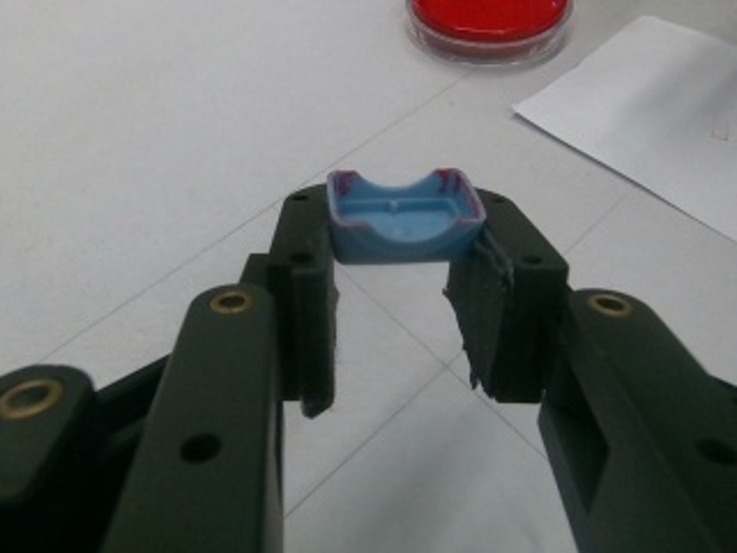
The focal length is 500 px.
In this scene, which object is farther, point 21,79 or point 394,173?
point 21,79

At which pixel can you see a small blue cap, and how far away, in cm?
[401, 213], 11.1 cm

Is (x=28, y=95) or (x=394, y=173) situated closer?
(x=394, y=173)

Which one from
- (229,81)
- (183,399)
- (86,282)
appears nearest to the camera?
(183,399)

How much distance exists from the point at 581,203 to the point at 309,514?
5.59 inches

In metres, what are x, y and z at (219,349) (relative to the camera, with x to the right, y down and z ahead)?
(-0.020, 0.010, 0.068)

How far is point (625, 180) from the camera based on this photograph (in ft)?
0.632

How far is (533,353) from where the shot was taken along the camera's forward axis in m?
0.090

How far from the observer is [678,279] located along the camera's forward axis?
0.549 ft

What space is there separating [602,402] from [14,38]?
0.336 meters

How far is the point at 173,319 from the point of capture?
0.546ft

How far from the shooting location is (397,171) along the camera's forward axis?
0.200 meters

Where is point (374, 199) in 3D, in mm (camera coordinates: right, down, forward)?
(1, -17, 113)

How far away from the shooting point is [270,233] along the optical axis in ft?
0.603

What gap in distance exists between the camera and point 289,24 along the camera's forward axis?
26.2 cm

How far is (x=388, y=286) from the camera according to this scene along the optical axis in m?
0.170

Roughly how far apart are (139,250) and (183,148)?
5.4 cm

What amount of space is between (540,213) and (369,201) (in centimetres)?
9.8
